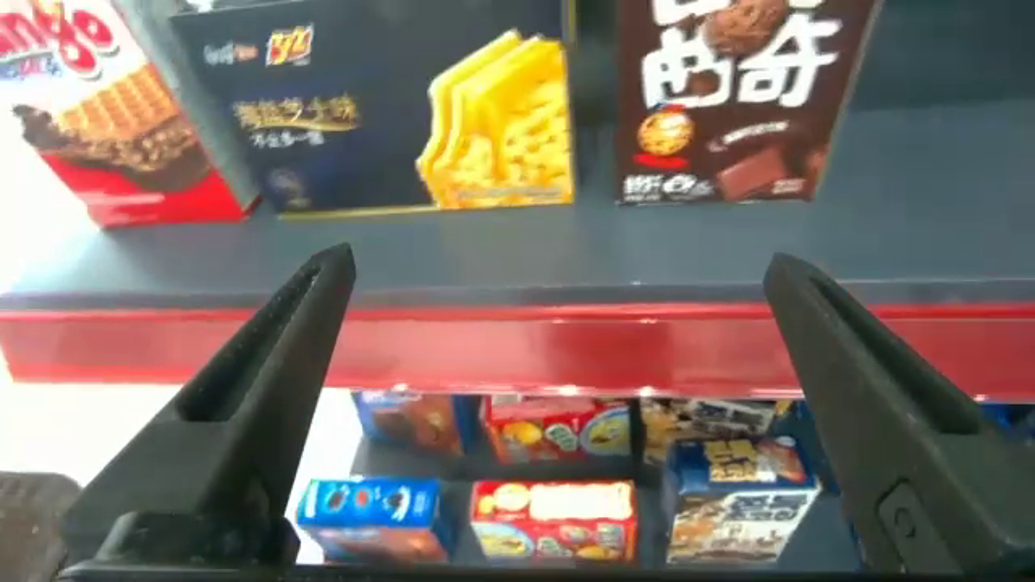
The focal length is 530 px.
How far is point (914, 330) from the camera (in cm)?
20.6
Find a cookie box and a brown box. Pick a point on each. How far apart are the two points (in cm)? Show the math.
Cookie box: pixel (552, 519), depth ≈ 48.5 cm
Brown box: pixel (735, 65), depth ≈ 20.0 cm
Offset across the image ≈ 29.7 cm
Depth offset = 48.5 − 20.0 = 28.5 cm
Total distance = √(offset across the image² + depth offset²) = √(29.7² + 28.5²) = 41.2 cm
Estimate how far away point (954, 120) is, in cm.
27.6
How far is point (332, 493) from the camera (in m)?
0.512
